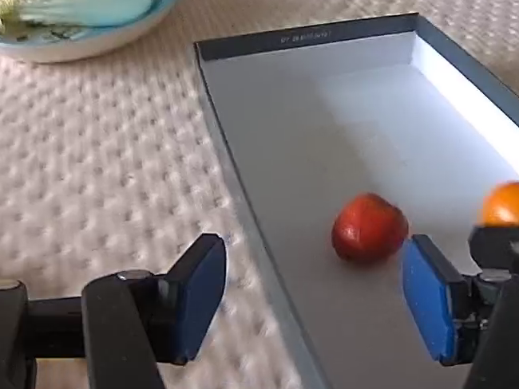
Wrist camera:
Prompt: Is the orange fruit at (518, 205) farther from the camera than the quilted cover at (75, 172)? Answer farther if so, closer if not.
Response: closer

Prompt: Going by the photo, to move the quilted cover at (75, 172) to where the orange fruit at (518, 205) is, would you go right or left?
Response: right

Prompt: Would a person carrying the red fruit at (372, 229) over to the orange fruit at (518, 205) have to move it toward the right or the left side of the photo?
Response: right

